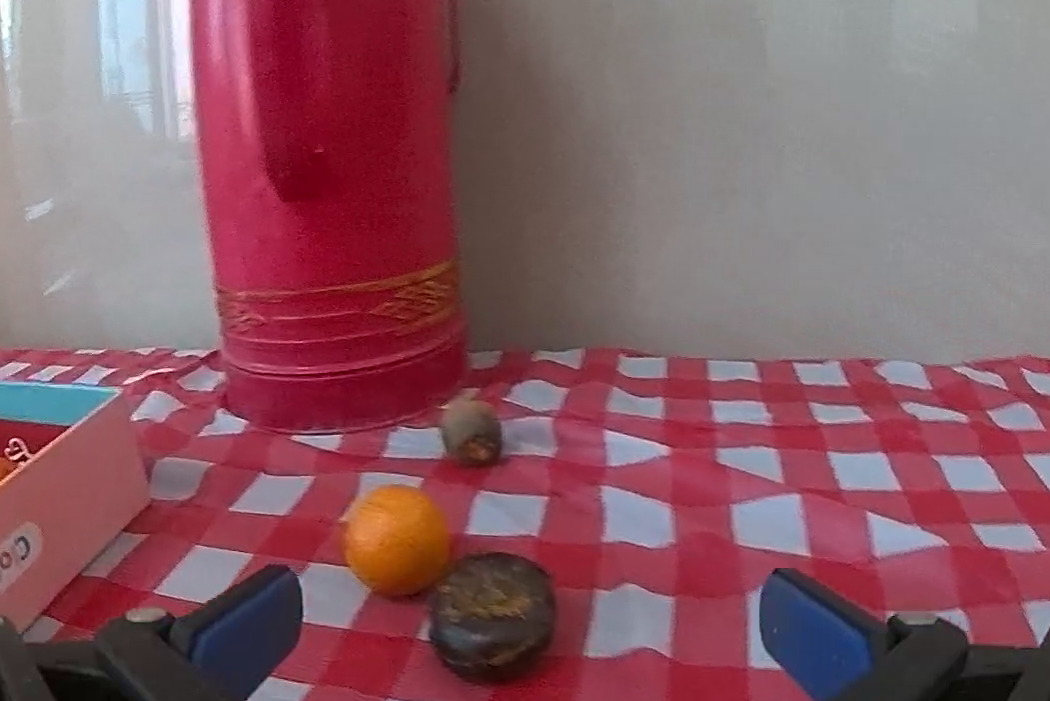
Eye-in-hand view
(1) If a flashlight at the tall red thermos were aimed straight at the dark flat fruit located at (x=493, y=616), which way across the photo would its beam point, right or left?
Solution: right
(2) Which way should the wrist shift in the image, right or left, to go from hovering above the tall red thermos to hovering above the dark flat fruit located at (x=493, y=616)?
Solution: right
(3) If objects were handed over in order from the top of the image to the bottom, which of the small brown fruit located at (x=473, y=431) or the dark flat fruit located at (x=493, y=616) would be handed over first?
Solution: the small brown fruit
